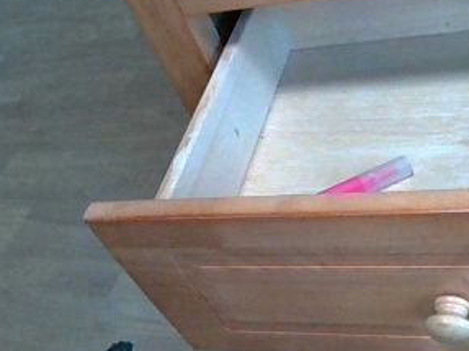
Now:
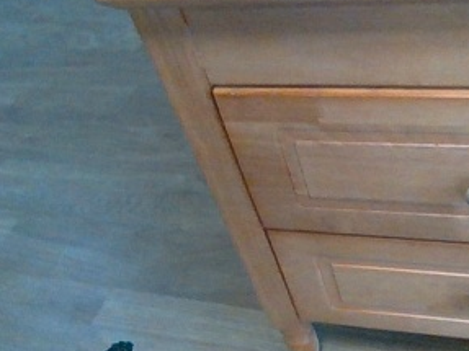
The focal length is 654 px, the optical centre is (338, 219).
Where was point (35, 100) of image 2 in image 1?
[39, 94]
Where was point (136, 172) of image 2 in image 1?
[142, 151]
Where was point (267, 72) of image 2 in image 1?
out of view
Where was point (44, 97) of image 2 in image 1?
[49, 90]
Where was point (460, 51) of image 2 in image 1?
out of view
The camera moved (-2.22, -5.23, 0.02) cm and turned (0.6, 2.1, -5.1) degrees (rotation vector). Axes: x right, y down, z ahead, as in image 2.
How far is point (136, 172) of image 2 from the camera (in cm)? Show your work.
Match in image 1: (142, 151)
Lens distortion: small
With the camera's turn undone = (142, 151) rotated by (-0.6, -2.1, 5.1) degrees = (122, 139)
Parallax in y = 139 - 172 = -33 px
Pixels from centre = 139 - 219 = -80 px
Depth = (focal length * move down - pixels from centre * move ahead) / parallax = (654 * (-5.23) - (-80) * 0.02) / (-33) = (-3420.42 - (-1.6)) / (-33) = -3418.82 / (-33) = 103.6 cm
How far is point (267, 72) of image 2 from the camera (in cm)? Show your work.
Match in image 1: out of view, so can't triangulate
Depth: about 41.9 cm
